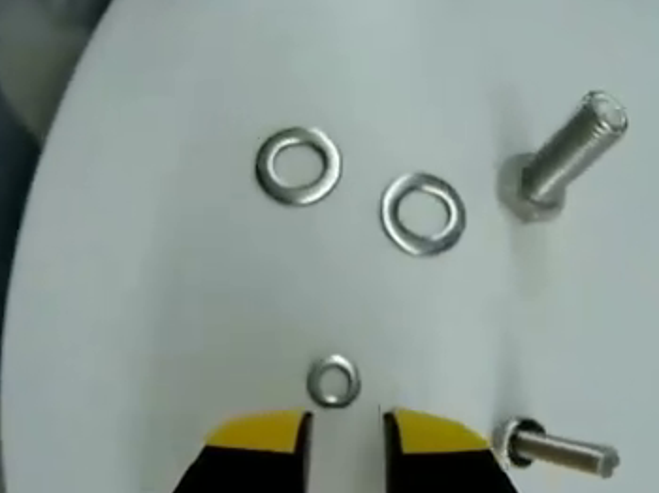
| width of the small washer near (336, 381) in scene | 0.019 m |
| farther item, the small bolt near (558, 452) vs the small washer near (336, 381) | the small washer |
